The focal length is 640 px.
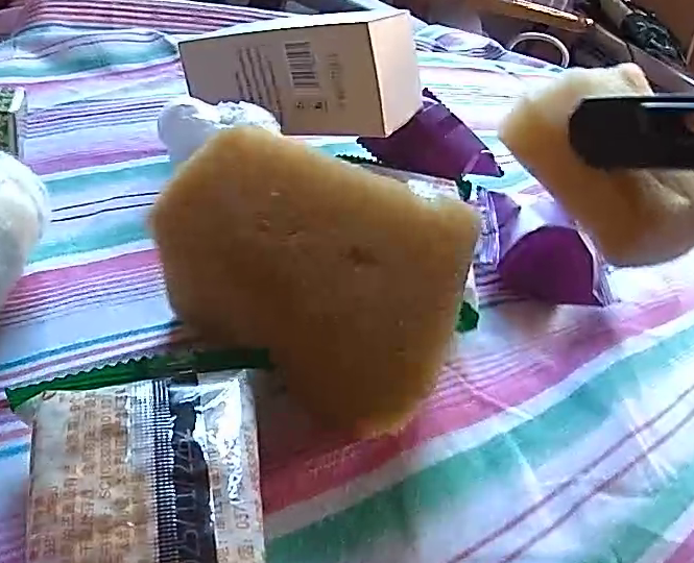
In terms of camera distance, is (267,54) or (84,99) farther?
(84,99)

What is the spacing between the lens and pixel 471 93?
480 millimetres

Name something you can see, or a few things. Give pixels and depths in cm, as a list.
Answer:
- beige box [303, 72]: 26.6 cm
- cracker pack [146, 552]: 9.6 cm
- striped cloth [642, 531]: 16.8 cm

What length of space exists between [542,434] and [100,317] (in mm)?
139

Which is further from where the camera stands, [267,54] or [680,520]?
[267,54]

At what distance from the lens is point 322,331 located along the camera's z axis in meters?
0.149

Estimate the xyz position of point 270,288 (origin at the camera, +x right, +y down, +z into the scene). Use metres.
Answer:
(-0.018, 0.002, 0.150)

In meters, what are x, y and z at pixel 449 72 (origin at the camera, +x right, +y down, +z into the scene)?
(0.093, -0.175, 0.517)

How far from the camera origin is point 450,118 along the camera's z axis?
12.10 inches

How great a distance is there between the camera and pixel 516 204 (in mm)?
264

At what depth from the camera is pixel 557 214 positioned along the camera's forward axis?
9.98 inches

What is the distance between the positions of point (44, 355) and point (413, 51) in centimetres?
21.5

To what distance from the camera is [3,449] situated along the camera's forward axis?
0.434 ft

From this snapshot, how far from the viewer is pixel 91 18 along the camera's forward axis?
1.324 feet

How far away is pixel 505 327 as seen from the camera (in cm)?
23.2

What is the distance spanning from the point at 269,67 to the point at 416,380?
175mm

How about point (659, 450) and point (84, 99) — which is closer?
point (659, 450)

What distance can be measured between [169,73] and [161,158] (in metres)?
0.112
